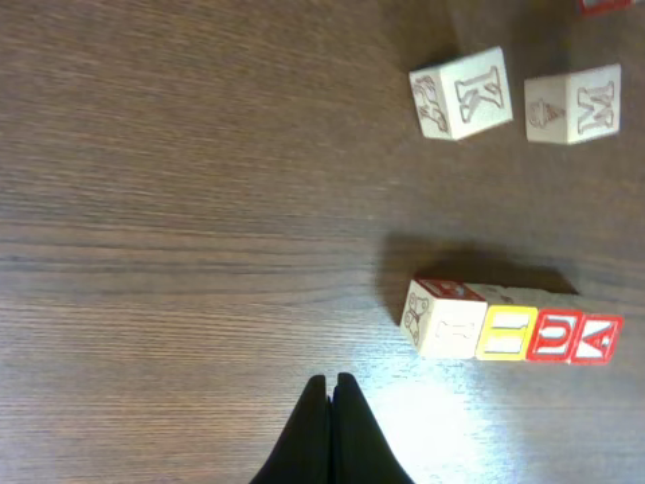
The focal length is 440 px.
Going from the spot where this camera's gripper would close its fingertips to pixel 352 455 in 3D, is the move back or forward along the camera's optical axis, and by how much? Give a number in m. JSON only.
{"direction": "back", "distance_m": 0.032}

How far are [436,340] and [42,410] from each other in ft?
0.609

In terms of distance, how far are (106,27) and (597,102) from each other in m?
0.213

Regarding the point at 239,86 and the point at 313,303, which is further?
the point at 313,303

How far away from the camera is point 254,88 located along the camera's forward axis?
18.9 cm

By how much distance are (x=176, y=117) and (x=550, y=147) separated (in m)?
0.190

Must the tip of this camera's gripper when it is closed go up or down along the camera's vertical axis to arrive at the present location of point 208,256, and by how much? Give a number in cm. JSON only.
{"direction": "up", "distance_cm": 2.8}

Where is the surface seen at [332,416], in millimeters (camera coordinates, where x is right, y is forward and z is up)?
(2, 77, -31)

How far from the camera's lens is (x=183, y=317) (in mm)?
207

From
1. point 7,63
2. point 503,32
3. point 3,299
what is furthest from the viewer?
point 503,32

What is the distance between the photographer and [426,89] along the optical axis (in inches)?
7.46

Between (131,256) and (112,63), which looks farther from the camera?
(131,256)

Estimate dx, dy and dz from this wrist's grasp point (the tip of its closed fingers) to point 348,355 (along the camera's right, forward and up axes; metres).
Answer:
(0.012, 0.139, -0.027)

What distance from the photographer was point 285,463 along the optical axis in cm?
6.2

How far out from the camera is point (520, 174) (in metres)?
0.232

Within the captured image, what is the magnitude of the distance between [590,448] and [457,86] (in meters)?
0.282

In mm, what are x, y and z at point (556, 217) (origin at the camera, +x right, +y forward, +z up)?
(134, 245, 14)

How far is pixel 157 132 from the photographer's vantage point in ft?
0.604

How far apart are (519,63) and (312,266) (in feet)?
0.476

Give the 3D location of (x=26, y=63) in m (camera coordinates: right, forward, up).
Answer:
(-0.112, 0.167, 0.067)

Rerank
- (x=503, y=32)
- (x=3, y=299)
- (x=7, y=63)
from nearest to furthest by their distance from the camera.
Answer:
(x=7, y=63) < (x=3, y=299) < (x=503, y=32)

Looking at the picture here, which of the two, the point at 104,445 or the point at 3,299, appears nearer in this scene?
the point at 3,299

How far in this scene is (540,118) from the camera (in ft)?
0.696

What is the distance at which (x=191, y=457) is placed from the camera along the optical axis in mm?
227

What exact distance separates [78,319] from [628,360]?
335 millimetres

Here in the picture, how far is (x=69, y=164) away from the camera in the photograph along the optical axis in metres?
0.179

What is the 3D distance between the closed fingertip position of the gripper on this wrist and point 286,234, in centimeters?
12.1
